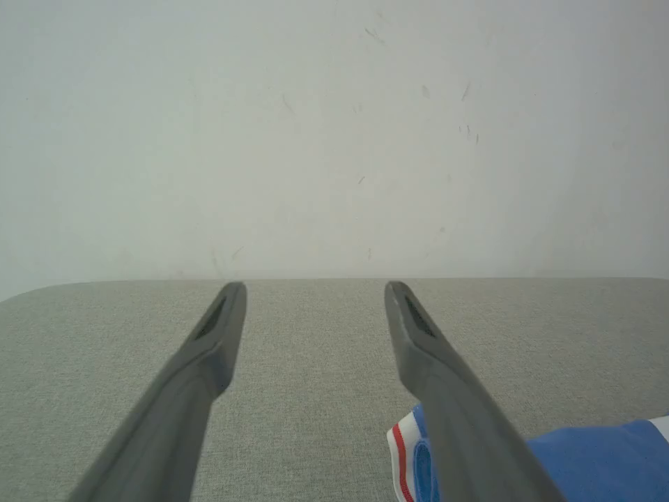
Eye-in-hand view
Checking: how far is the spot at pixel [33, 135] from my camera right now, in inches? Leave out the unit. 18.2
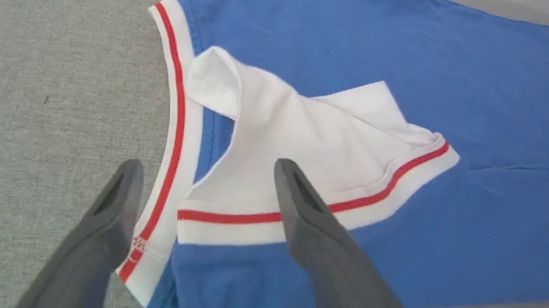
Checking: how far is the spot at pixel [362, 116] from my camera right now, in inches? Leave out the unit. 7.9
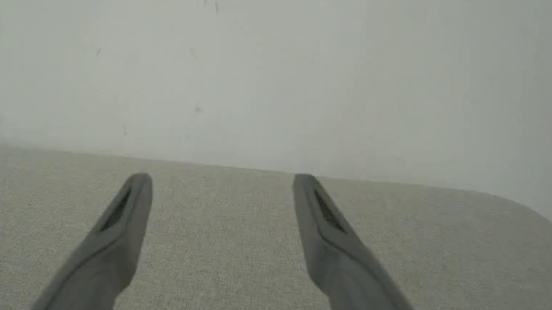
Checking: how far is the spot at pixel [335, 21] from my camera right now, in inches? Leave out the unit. 19.1
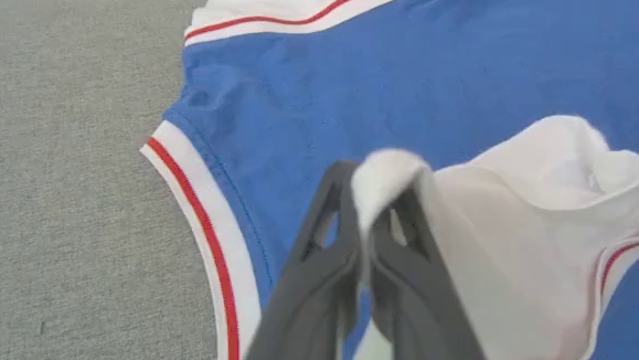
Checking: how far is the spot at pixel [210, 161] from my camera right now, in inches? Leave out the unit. 10.9
